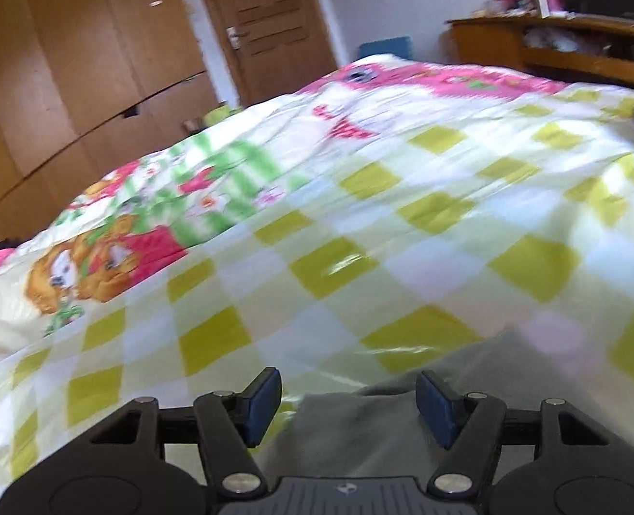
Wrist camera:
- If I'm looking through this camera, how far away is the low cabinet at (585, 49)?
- 0.815 m.
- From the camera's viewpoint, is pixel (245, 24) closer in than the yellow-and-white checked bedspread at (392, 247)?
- Nope.
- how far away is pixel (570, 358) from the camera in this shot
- 0.165 m.
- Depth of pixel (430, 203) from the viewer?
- 0.329 m.
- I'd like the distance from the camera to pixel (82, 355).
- 0.293 m.
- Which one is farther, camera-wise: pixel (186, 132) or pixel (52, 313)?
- Pixel (186, 132).
